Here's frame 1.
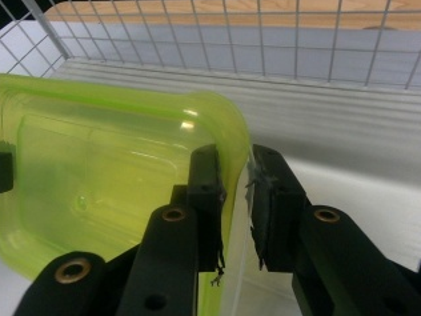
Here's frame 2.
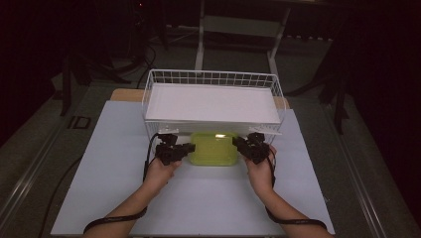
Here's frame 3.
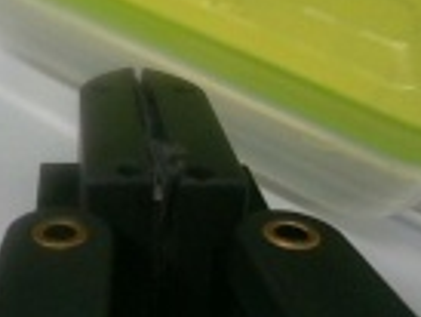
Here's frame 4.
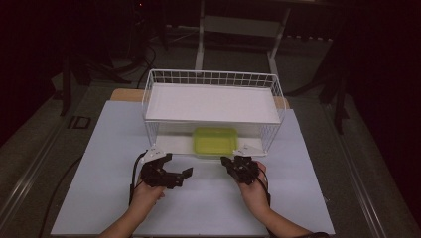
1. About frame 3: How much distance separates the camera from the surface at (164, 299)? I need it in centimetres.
8.4
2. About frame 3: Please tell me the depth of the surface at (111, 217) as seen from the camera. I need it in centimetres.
8.0
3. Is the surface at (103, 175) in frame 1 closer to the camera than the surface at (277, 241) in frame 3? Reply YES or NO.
NO
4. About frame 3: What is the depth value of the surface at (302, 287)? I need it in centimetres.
7.1
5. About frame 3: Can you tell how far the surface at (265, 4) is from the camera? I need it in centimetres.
19.0
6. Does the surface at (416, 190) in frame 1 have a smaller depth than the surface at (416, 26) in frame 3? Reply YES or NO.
YES
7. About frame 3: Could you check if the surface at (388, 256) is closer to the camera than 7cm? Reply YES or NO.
NO
